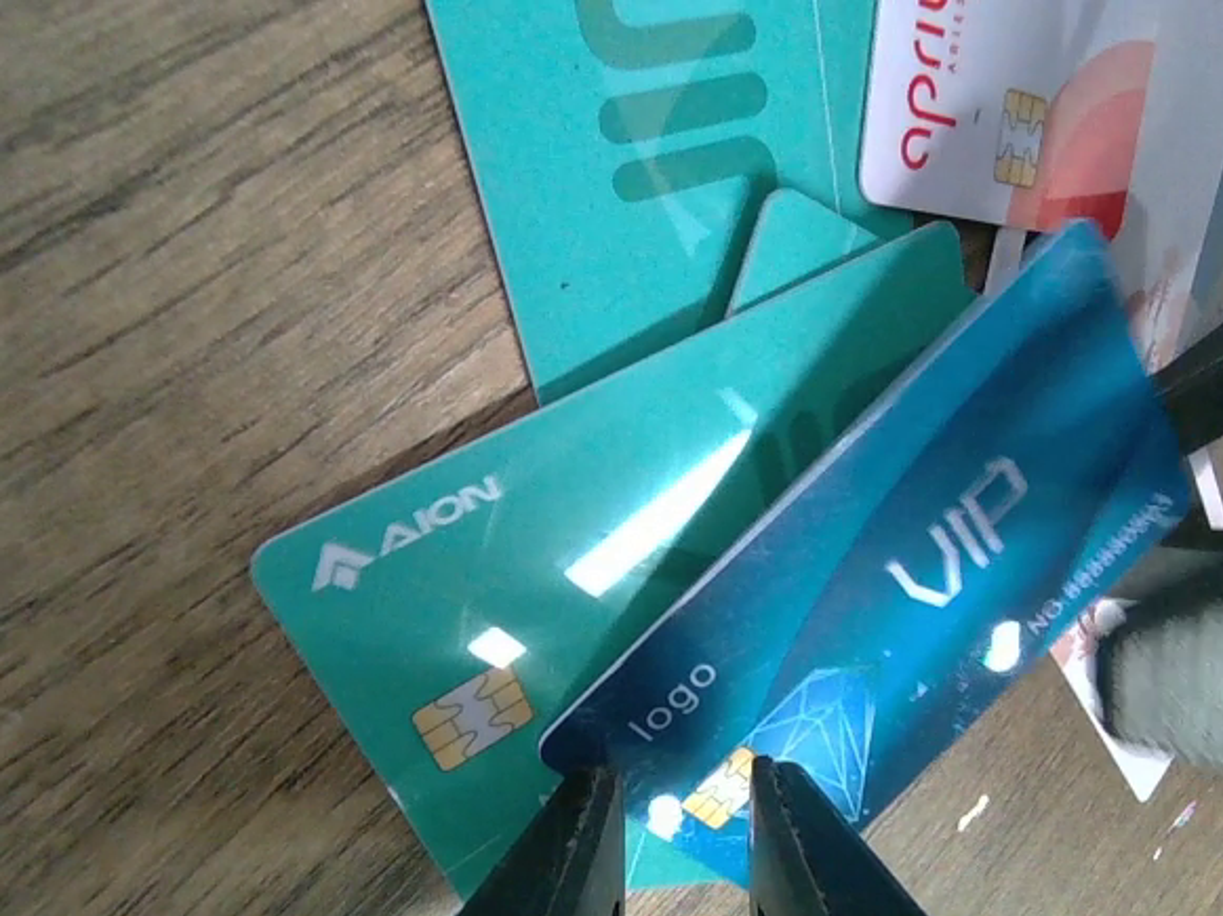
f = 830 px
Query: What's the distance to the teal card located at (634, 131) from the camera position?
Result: 3.1 in.
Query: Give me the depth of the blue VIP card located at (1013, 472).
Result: 4.0 in.
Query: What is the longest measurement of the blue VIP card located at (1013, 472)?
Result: 3.4 in.
